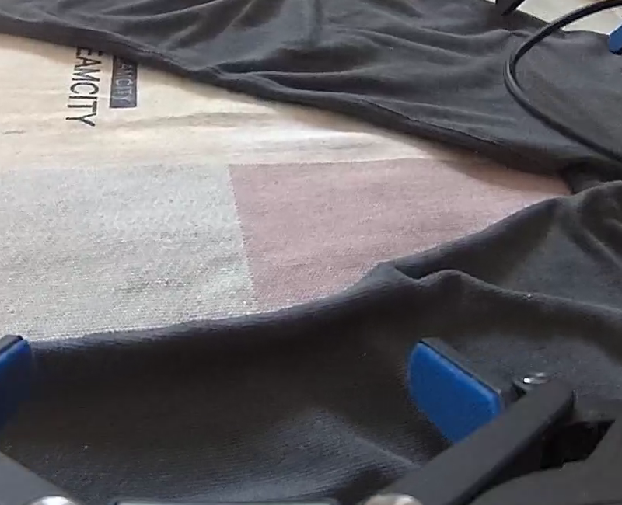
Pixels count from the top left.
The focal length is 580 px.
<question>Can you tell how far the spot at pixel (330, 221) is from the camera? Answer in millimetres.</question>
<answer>~240 millimetres.</answer>
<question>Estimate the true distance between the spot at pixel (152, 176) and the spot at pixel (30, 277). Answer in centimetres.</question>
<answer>~7.2 centimetres.</answer>
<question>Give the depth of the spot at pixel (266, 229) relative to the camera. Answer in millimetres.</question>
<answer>~230 millimetres.</answer>
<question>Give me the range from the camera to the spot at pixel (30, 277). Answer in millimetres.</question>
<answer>~193 millimetres.</answer>
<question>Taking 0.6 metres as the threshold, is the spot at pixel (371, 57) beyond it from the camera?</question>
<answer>No.</answer>
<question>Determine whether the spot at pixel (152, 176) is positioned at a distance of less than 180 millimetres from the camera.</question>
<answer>No.</answer>
